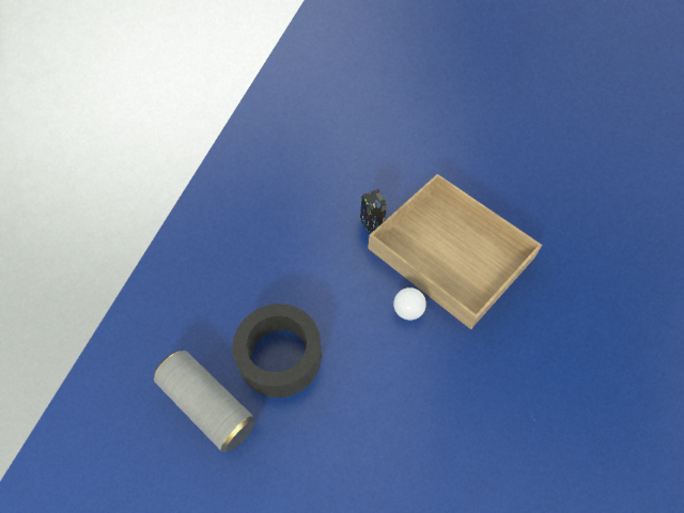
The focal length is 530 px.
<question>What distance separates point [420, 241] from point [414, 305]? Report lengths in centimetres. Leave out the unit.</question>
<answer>13.4</answer>
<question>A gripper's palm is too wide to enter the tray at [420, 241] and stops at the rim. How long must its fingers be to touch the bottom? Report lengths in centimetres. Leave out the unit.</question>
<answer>3.2</answer>
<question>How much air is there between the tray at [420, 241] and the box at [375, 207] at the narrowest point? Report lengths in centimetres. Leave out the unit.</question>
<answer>0.9</answer>
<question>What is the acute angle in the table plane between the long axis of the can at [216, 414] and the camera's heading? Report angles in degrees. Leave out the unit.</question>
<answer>49</answer>
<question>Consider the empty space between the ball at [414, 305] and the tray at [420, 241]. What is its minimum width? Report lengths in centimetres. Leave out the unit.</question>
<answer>1.6</answer>
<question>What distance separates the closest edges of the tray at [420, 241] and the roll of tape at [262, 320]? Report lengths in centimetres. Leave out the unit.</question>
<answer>15.4</answer>
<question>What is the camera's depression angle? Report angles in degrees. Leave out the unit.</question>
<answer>59</answer>
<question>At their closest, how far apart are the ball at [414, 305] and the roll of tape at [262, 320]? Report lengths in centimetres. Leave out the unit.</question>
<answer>11.2</answer>
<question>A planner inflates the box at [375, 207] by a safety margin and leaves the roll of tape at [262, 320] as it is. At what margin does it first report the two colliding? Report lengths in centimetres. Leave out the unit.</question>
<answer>18.0</answer>
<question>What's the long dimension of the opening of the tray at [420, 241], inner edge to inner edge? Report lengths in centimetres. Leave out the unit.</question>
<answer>18.4</answer>
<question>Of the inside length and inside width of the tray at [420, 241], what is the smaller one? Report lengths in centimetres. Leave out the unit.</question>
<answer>15.2</answer>
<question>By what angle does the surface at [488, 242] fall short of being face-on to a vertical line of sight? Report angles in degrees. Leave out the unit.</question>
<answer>0</answer>
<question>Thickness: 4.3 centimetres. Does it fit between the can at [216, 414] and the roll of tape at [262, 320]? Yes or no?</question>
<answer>no</answer>
